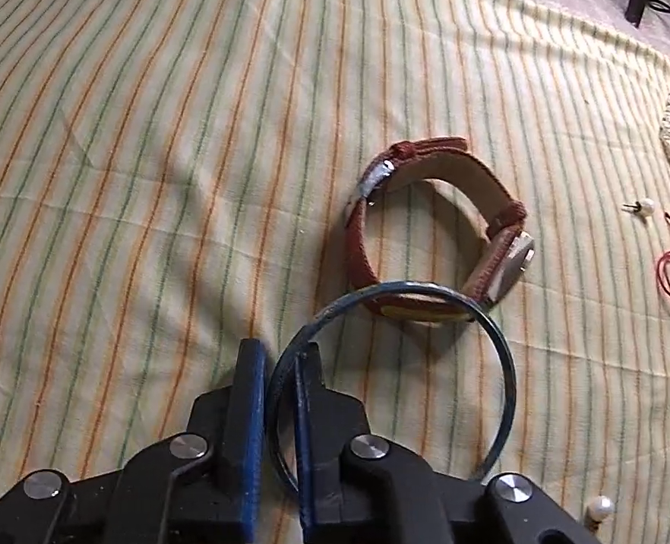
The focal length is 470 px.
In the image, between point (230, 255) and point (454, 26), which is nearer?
point (230, 255)

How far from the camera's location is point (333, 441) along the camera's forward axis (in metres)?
0.087

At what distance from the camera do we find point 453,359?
141 millimetres

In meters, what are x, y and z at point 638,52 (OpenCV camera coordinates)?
(0.210, -0.139, 0.241)

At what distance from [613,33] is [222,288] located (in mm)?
286

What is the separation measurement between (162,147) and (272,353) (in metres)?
0.076

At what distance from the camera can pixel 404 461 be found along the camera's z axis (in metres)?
0.079

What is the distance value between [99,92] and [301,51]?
0.081m

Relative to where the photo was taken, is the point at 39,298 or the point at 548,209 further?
the point at 548,209

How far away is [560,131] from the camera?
0.193 m

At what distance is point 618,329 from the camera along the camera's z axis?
0.521ft

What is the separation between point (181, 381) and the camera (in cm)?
12.0

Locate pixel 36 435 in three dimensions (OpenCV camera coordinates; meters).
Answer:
(-0.080, 0.047, 0.104)

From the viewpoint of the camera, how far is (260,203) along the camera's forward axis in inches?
5.68

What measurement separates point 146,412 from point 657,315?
0.196 m

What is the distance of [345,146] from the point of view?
16.0cm

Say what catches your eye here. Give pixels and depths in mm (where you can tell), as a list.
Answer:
- thin blue bangle [501,357]
- brown leather watch [433,243]: 154 mm

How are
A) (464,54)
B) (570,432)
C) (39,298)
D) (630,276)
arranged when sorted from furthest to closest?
(464,54)
(630,276)
(570,432)
(39,298)
